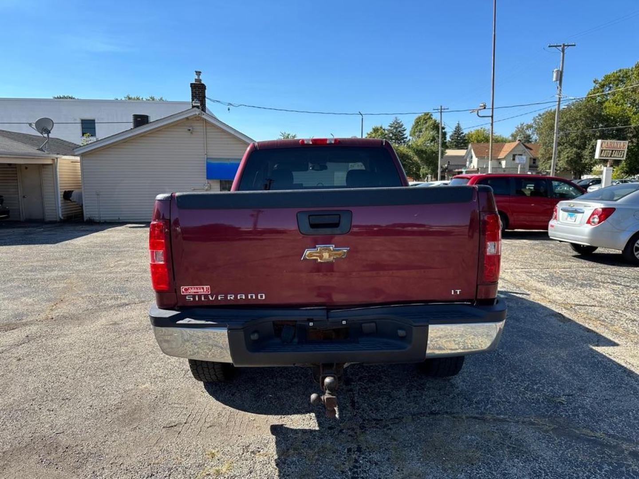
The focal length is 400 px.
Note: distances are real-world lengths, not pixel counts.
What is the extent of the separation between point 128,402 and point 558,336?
4.13 m

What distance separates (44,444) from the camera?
8.39 ft

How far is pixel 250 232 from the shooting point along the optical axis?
91.7 inches

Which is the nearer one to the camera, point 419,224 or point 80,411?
point 419,224

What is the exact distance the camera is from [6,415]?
2.88 metres

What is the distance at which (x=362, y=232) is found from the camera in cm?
233

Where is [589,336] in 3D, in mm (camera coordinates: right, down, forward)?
(2832, 1022, 4203)

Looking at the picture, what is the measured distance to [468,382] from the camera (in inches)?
129

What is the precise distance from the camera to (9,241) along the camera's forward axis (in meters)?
11.2

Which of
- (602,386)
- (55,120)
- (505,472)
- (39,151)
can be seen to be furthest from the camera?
(55,120)

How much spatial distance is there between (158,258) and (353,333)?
1.23 metres

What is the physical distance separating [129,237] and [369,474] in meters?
11.7

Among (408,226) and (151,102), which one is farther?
(151,102)

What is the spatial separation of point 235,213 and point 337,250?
2.07ft

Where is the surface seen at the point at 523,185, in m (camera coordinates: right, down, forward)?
(5.65, -1.49, 11.09)

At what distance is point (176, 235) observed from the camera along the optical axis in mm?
2322

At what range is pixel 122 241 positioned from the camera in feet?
36.9

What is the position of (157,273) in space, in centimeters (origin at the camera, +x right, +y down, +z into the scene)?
(-96, 20, 237)

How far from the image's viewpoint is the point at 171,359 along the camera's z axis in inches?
149

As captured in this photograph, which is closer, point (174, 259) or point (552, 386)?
point (174, 259)

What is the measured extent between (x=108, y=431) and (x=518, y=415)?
2824 millimetres

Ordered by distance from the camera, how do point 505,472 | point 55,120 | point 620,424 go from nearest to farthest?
1. point 505,472
2. point 620,424
3. point 55,120

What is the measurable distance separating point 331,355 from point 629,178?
5125 cm
